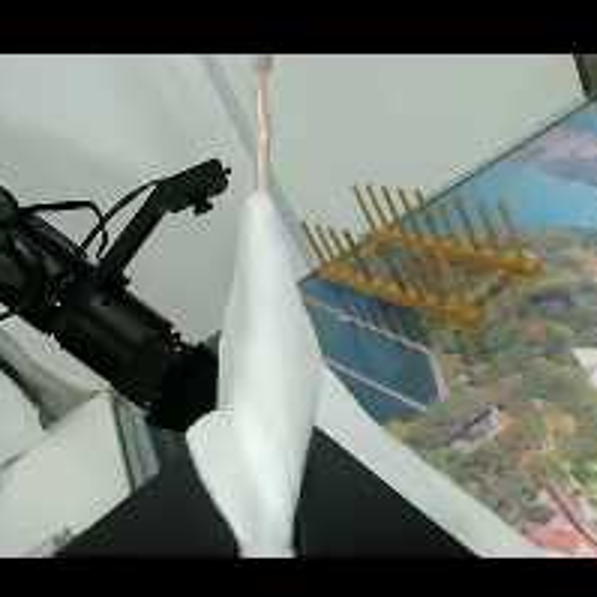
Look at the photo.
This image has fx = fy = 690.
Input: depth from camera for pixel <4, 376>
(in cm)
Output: Somewhere near 122.4 centimetres.
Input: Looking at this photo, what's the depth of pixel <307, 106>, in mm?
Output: Somewhere near 1262 millimetres.
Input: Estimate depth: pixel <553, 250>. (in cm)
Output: It's 96.6 centimetres away.
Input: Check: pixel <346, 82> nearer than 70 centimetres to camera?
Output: No.
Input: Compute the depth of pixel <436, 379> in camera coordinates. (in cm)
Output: Roughly 84.0 centimetres from the viewpoint.
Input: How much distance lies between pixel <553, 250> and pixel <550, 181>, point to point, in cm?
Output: I'd say 23.2 centimetres.
